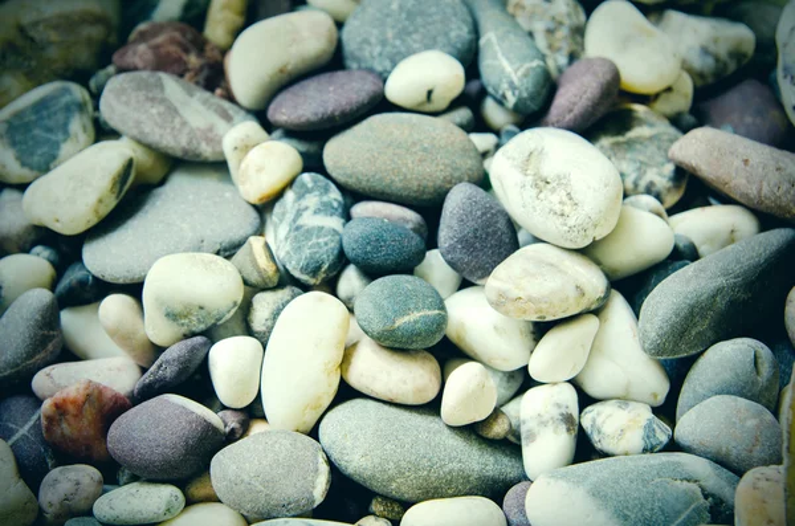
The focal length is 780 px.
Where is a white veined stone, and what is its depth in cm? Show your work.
Position in the image: (304, 361)
Endpoints: (285, 428), (322, 293)
Apparent size = √((322 - 285)² + (428 - 293)²) = 140 px
Physical size ≈ 4.3 cm
Distance from the camera = focal length · physical size / apparent size = 780 · 4.3 / 140 = 24.0 cm
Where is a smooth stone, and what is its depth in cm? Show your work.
Position in the image: (415, 452)
Endpoints: (319, 431), (521, 478)
Apparent size = √((521 - 319)² + (478 - 431)²) = 207 px
Physical size ≈ 6.1 cm
Distance from the camera = focal length · physical size / apparent size = 780 · 6.1 / 207 = 23.0 cm
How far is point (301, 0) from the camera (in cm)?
32.0
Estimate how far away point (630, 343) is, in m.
0.24
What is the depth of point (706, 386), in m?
0.23
